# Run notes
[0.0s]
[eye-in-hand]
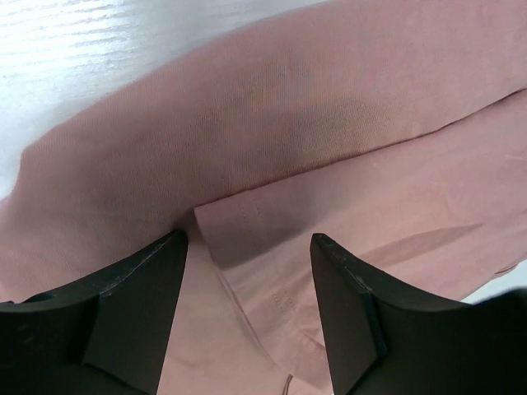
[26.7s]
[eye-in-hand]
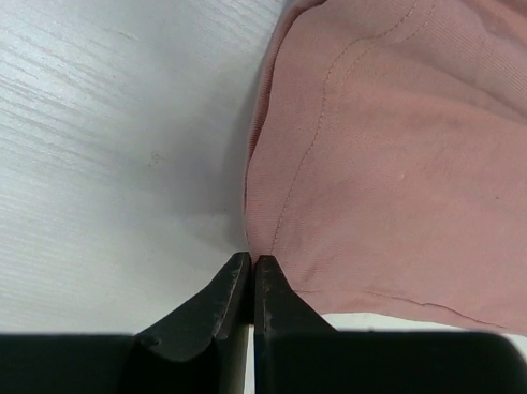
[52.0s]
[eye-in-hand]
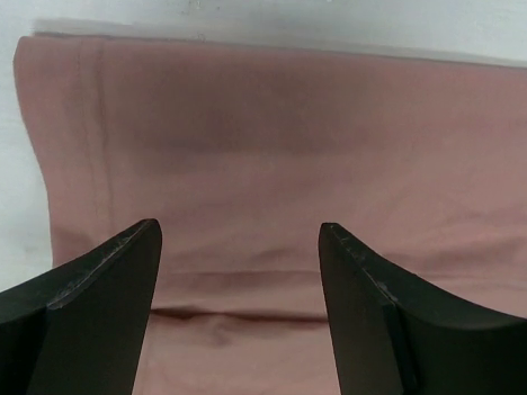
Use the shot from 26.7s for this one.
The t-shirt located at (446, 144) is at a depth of 17.0 cm.
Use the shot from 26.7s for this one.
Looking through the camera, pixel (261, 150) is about 15.5 cm away.
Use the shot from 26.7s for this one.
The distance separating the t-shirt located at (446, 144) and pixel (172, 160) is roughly 10.9 cm.
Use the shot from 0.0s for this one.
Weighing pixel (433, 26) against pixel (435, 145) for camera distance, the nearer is pixel (433, 26).
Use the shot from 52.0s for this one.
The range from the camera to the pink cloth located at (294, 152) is 17.8 cm.
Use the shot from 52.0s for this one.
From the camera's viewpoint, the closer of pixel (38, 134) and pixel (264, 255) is pixel (38, 134).
